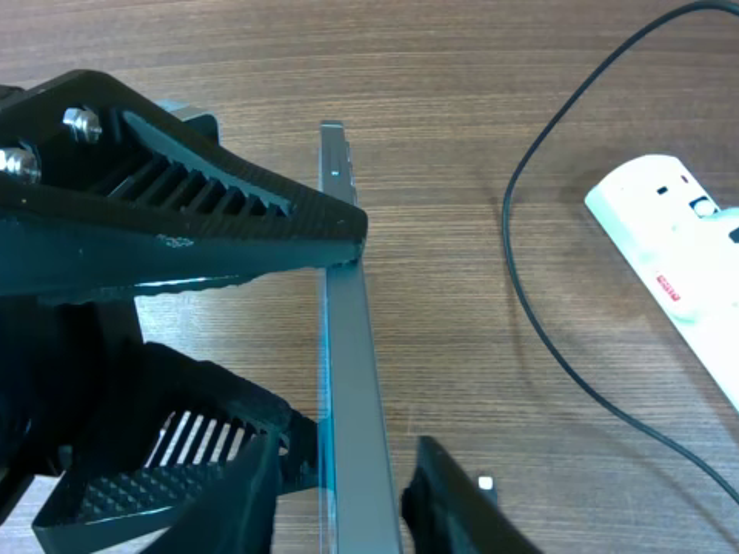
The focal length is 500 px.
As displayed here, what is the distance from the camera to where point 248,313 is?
0.349m

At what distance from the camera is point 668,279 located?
30.0 centimetres

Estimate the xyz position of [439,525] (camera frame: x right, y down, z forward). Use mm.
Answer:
(11, 38, 77)

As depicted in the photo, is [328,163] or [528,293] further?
[528,293]

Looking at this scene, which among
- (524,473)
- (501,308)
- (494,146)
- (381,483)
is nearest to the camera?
(381,483)

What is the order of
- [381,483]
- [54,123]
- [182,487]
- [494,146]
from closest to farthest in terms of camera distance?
[381,483], [54,123], [182,487], [494,146]

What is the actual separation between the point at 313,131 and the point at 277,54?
81mm

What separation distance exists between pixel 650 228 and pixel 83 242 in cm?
34.0

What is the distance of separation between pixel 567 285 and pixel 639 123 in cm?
14.3

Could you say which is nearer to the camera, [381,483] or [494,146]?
[381,483]

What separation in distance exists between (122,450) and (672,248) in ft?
0.994

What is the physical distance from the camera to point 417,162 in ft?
1.245

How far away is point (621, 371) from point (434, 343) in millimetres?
121

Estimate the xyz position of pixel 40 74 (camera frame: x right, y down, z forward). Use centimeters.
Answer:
(-28.3, -17.4, 41.2)

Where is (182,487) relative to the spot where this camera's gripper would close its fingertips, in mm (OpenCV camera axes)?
(-45, 21, 35)

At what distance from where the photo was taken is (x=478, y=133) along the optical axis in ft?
1.264

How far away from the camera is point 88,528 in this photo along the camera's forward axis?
12.4 centimetres

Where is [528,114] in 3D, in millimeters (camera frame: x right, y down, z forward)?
(122, -125, 389)

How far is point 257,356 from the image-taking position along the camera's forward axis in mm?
340

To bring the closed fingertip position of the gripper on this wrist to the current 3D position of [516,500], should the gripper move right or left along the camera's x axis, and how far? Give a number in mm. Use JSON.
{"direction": "right", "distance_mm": 96}

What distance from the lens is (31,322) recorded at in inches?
4.67

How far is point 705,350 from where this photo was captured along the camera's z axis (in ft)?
1.060

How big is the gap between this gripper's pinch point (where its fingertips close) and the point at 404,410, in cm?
24.1

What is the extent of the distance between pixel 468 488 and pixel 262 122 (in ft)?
1.211

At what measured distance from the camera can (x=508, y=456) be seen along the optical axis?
31.9 centimetres

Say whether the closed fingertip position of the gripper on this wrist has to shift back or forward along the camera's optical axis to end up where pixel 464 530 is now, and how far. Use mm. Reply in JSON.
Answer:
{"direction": "back", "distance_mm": 29}

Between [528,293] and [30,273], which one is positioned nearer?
[30,273]
